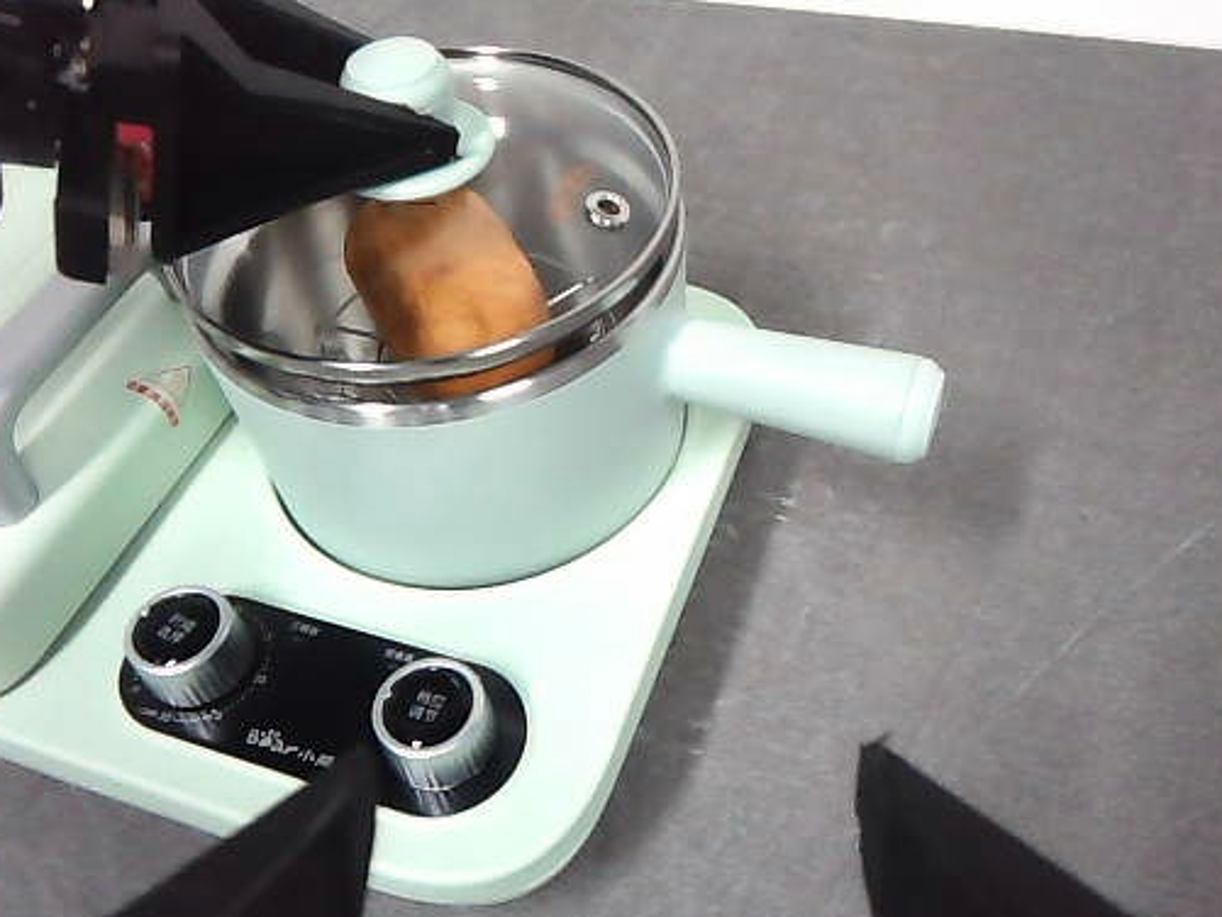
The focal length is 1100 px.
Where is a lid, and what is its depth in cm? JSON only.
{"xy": [545, 159], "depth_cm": 36.7}
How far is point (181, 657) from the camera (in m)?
0.330
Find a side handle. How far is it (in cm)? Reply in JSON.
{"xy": [811, 388], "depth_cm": 32.5}
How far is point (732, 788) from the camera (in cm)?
37.3
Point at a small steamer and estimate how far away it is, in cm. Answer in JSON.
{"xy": [471, 462], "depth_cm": 31.6}
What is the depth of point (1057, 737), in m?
0.375
